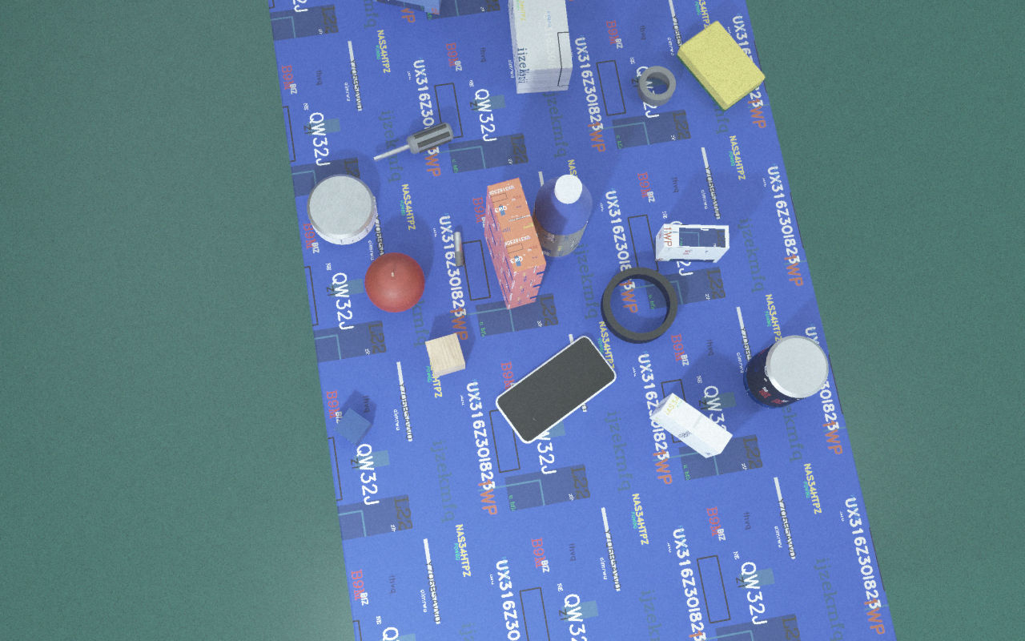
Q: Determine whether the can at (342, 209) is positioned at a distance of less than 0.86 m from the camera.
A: Nope
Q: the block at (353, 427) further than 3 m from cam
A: Nope
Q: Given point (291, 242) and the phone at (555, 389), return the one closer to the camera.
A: The phone at (555, 389)
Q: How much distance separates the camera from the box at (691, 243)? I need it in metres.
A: About 1.26 m
